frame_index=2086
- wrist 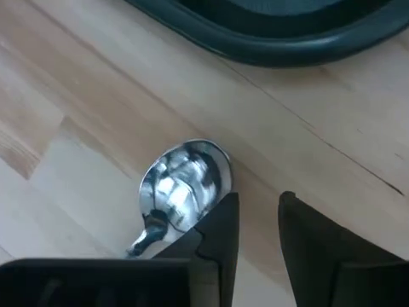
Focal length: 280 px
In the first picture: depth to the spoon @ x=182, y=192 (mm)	117
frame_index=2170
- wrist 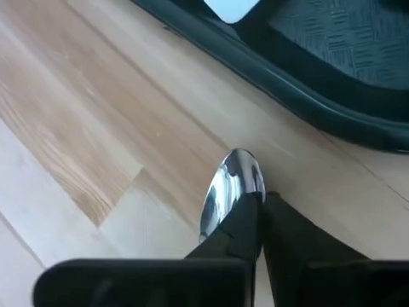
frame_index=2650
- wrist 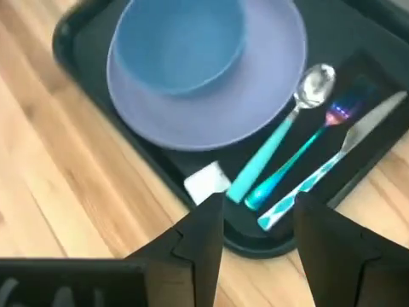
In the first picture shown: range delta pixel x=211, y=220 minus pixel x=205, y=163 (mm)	-38
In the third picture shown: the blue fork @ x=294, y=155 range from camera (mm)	314
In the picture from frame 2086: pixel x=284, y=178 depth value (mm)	119
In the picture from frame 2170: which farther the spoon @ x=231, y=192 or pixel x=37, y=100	pixel x=37, y=100
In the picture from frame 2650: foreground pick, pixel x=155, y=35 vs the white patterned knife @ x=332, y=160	white patterned knife @ x=332, y=160
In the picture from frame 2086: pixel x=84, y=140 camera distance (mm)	144
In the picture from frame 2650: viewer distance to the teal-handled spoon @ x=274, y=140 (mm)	319
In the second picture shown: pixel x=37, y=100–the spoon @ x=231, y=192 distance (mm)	114
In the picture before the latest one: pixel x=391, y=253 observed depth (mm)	96
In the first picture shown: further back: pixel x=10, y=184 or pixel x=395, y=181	pixel x=10, y=184
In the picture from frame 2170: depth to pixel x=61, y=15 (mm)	144
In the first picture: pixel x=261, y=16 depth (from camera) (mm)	107
